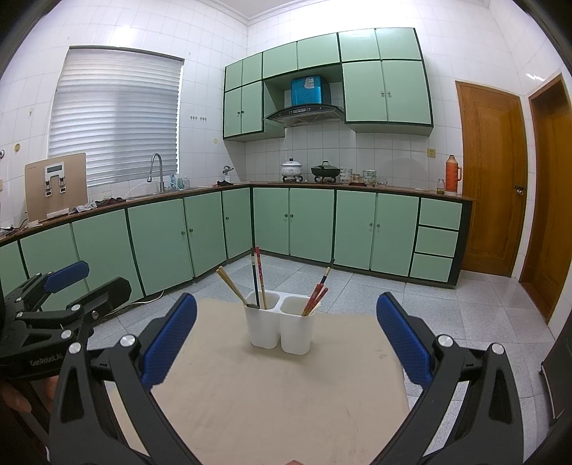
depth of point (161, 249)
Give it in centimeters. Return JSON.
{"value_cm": 147.1}
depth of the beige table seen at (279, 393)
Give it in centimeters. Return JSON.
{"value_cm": 33.8}
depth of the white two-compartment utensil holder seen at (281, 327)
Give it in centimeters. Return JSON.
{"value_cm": 43.3}
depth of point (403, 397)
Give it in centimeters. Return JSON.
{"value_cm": 29.1}
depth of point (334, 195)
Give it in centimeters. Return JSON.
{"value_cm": 185.5}
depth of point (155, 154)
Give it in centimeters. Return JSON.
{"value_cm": 158.0}
